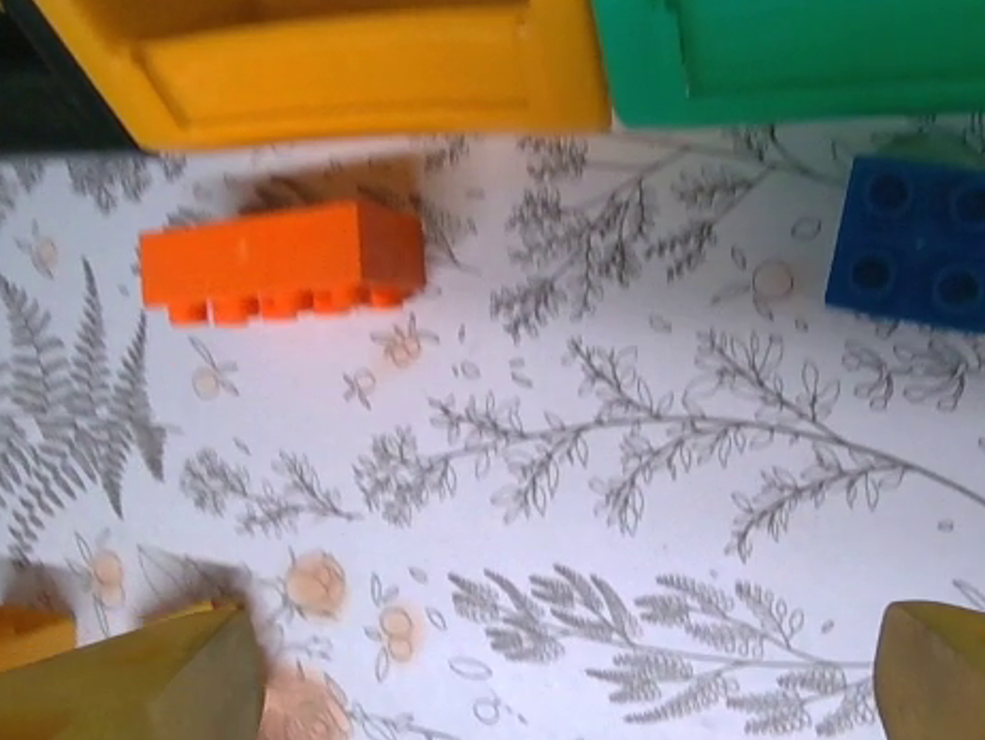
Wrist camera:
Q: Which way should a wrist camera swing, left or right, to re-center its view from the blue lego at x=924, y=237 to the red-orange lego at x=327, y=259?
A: left
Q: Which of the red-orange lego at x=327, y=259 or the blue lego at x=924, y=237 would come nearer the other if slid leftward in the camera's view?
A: the blue lego
